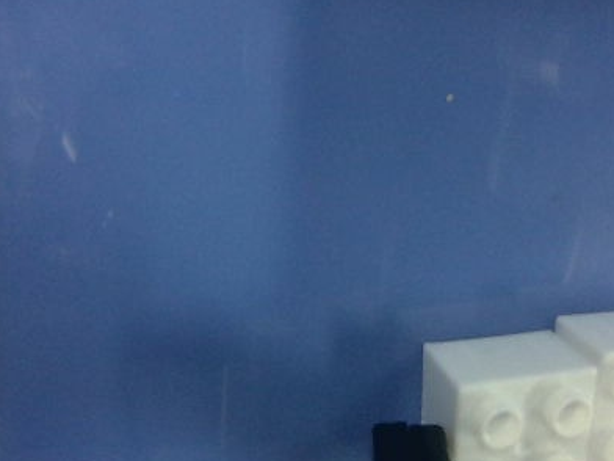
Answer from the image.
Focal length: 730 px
> Depth of the blocks seen at (566, 419) from the viewer? Round it. Spell it out.
Fifteen centimetres.
> Depth of pixel (359, 159) from the viewer? Round it. Spell it out.
Fifteen centimetres.
> Depth of pixel (204, 317) from the viewer? Round it. Spell it out.
Fifteen centimetres.
> Depth of pixel (461, 127) from the viewer? Round it. Spell it out.
Fifteen centimetres.
> Depth of pixel (426, 44) from the viewer? Round it. Spell it out.
Fourteen centimetres.
> Depth of pixel (461, 77) from the viewer? Round it. Spell it out.
Fifteen centimetres.
> Guess how far pixel (337, 383) is from the lens. Round it. Spell it out.
Sixteen centimetres.
